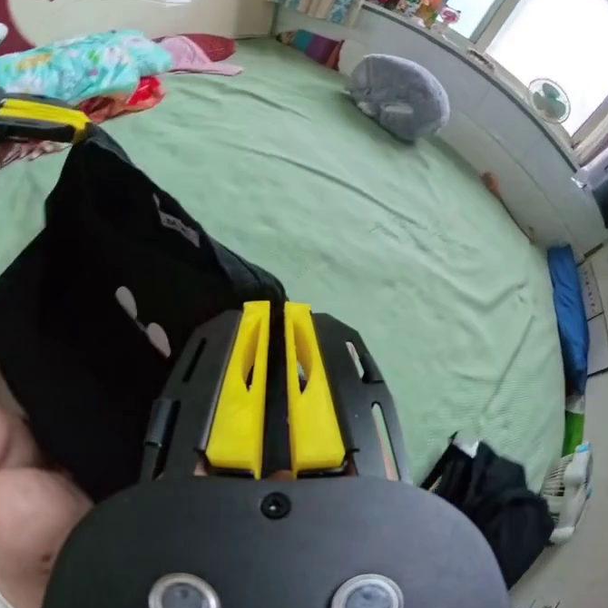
Is the surface at 179,102 or the surface at 302,505 the nearer one? The surface at 302,505
Tell me the distance between the surface at 179,102 and the surface at 334,420. A rough figure will do. 76 cm
What's the range from the camera to the surface at 334,420? A rough figure will do. 7 cm
Taking depth into account, what's the distance between the surface at 239,242 and the surface at 201,100? A rough figure will do. 49 cm
How far back from the lens is the surface at 306,218? A rough figure will do. 42 cm
Is the surface at 201,100 nearer the camera than the surface at 239,242, or is it the reverse? The surface at 239,242
At what distance from the camera does the surface at 462,373 appear? A rough figure will do. 39 cm
What is the distance between the surface at 462,373 and the surface at 302,505, measured point to point? A rough figure will do. 46 cm
